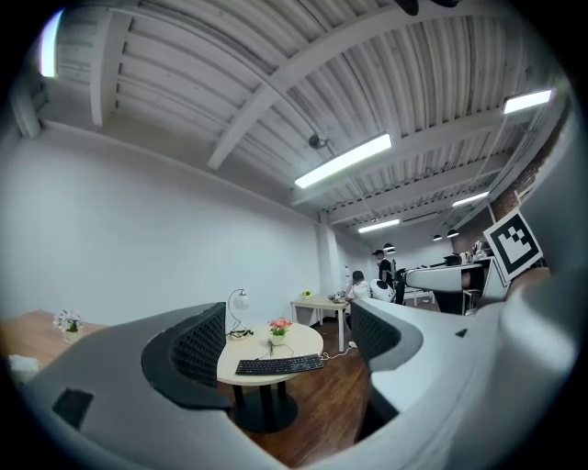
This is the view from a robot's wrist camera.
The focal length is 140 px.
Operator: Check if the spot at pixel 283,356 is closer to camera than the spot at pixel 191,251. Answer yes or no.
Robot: yes
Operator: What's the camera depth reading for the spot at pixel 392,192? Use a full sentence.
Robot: The spot at pixel 392,192 lies at roughly 2.98 m from the camera.
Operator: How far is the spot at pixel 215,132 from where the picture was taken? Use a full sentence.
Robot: The photo places the spot at pixel 215,132 at a depth of 1.44 m.
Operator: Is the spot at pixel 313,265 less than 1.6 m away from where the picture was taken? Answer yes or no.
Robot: no
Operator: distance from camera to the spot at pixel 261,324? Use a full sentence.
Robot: The spot at pixel 261,324 is at a depth of 1.27 m.
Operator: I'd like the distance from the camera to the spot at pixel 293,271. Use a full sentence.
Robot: The distance between the lens and the spot at pixel 293,271 is 2.75 m.
